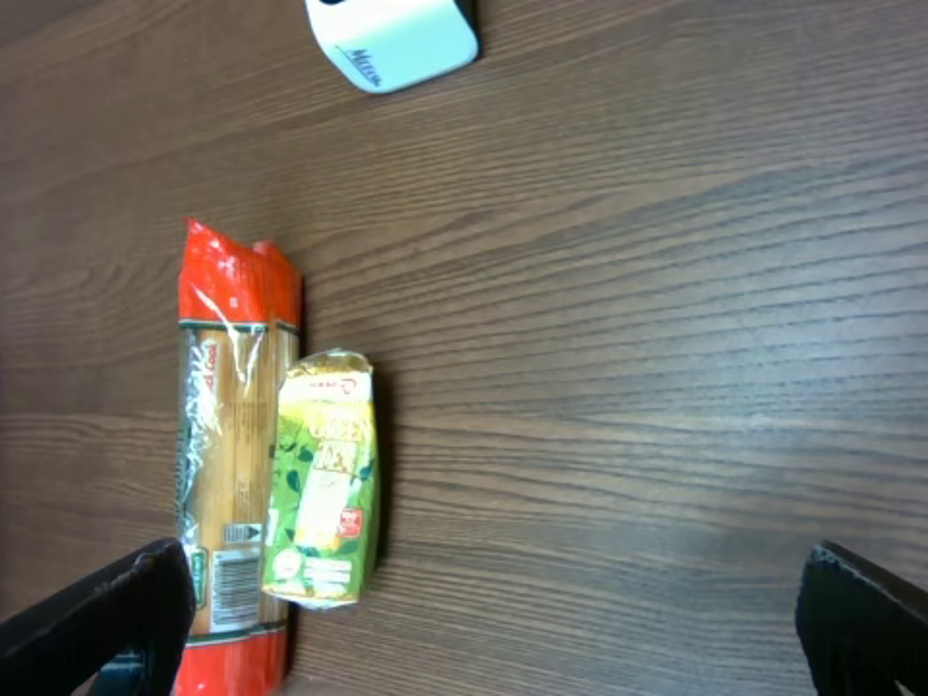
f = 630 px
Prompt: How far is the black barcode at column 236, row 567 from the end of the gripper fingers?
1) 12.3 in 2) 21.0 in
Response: 1) 12.3 in

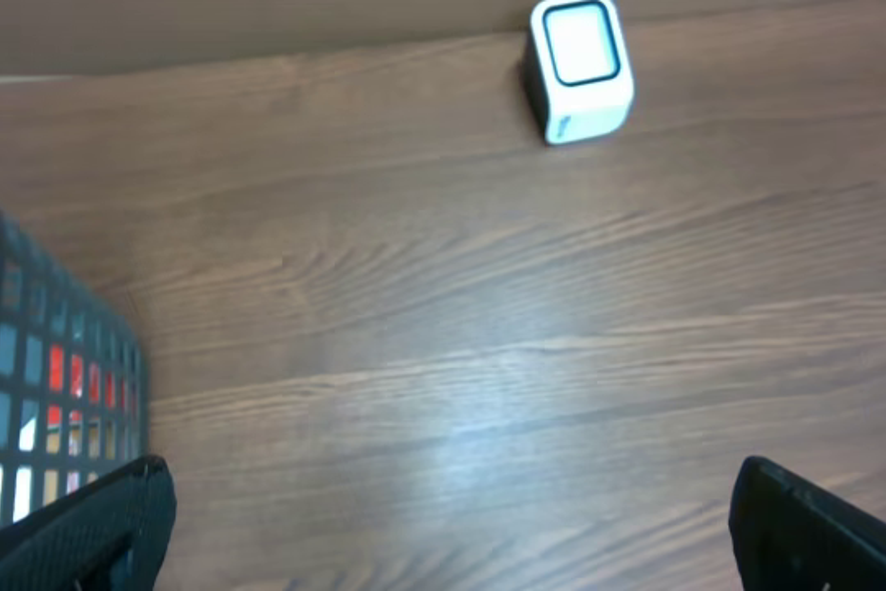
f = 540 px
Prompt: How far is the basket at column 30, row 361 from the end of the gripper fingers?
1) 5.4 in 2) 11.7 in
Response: 2) 11.7 in

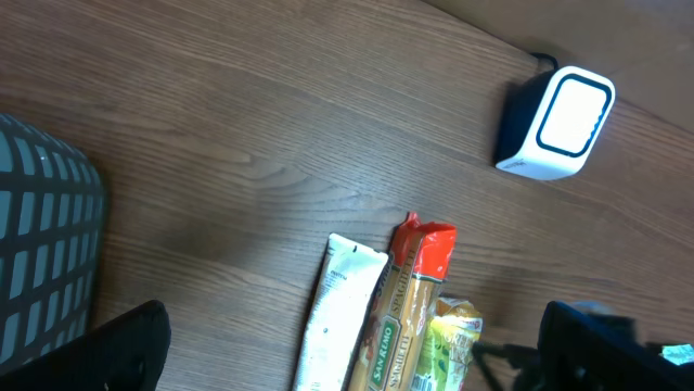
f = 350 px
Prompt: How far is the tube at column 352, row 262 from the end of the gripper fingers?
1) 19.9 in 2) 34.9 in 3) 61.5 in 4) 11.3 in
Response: 4) 11.3 in

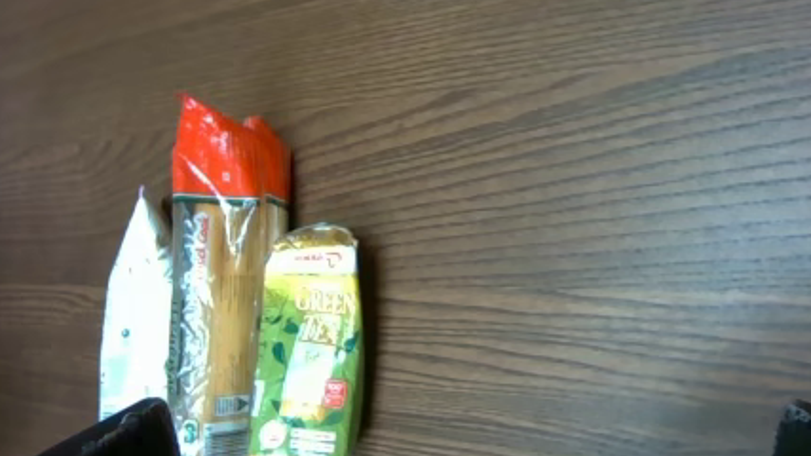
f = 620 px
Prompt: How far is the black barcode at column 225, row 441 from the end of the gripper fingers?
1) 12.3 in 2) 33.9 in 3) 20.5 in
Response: 1) 12.3 in

